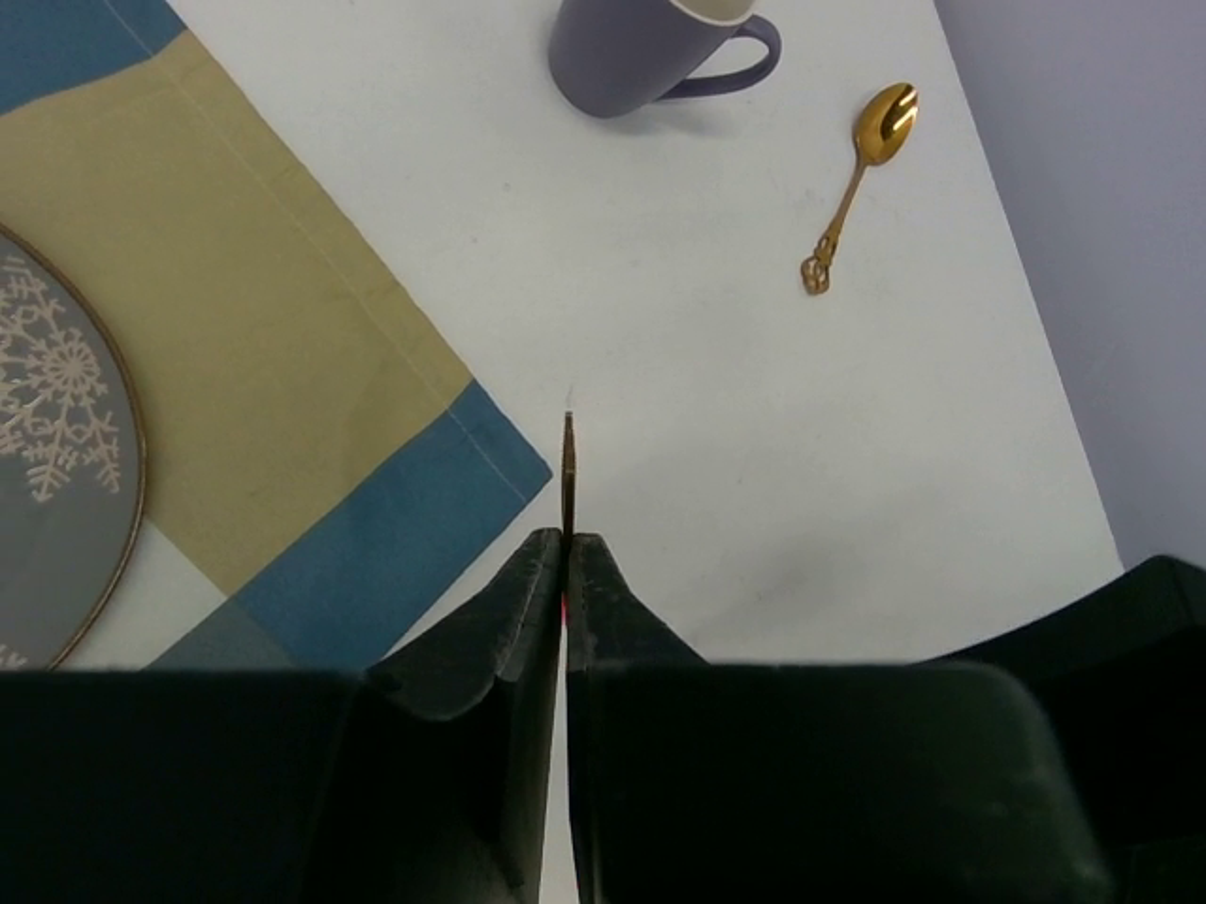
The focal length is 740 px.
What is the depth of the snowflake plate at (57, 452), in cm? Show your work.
True size: about 13.1 cm
Edge pixels: (72, 287), (72, 648)
Size in the image = 648 - 287 = 361 px
Distance = focal length * true size / size in the image = 740 * 13.1 / 361 = 26.9 cm
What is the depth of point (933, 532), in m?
0.519
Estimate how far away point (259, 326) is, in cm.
31.2
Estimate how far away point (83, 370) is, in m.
0.268
